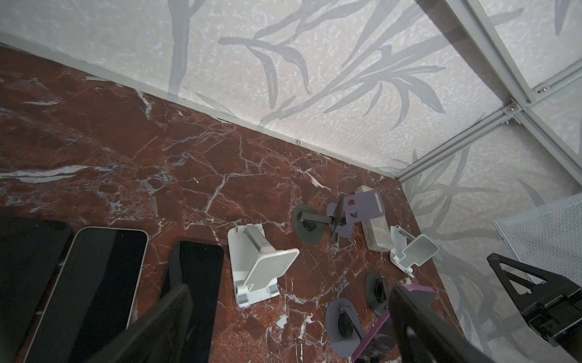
Input: Splitting the image down the middle and listing items per half, on which half's list, left or right, does the phone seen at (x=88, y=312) not appear?
Output: Right.
Input: Poking the phone so it moves away from the image's vertical centre line: right or left side?
Output: Right.
